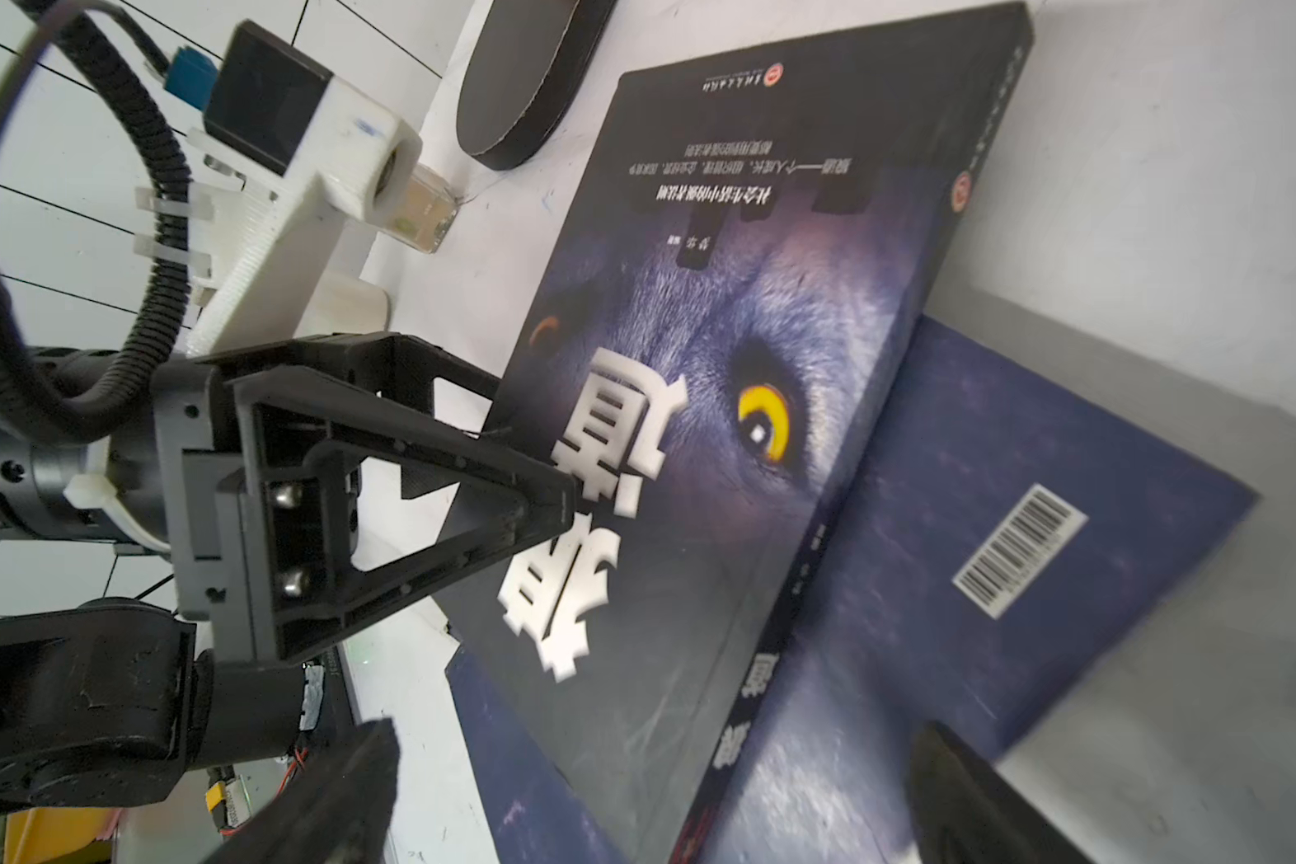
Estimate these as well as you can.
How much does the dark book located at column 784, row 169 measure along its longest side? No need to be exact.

~21 cm

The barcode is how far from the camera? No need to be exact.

~11 cm

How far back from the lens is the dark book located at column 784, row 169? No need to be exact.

~15 cm

